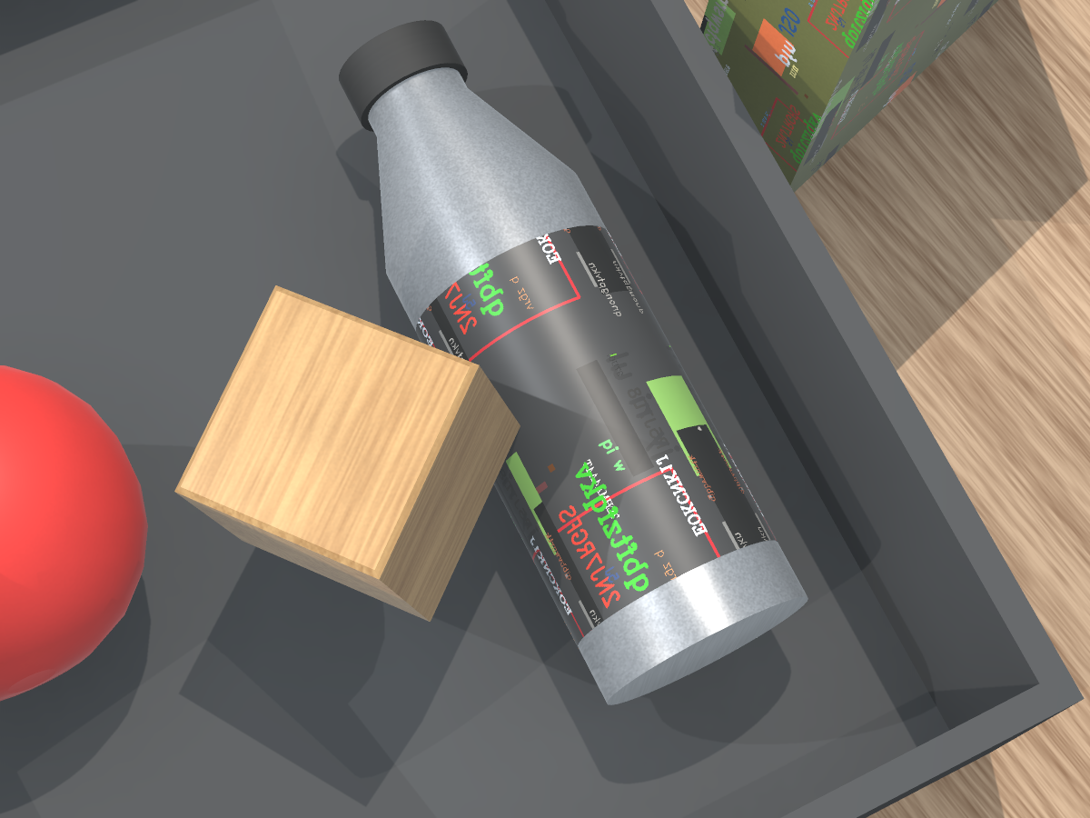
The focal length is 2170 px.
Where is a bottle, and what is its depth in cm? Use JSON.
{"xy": [569, 376], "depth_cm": 50.2}
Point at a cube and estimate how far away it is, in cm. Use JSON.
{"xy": [351, 452], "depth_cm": 45.8}
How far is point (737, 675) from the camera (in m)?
0.538
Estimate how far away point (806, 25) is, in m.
0.504
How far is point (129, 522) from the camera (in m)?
0.484
